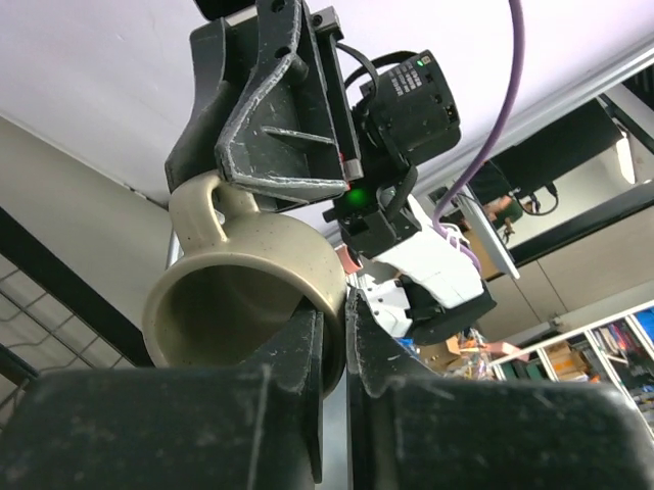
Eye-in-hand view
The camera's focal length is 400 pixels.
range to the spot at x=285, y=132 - 0.166 metres
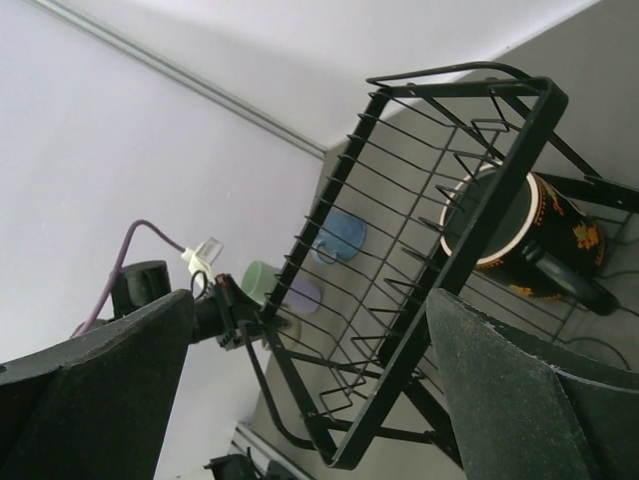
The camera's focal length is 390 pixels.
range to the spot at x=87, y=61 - 0.821 metres
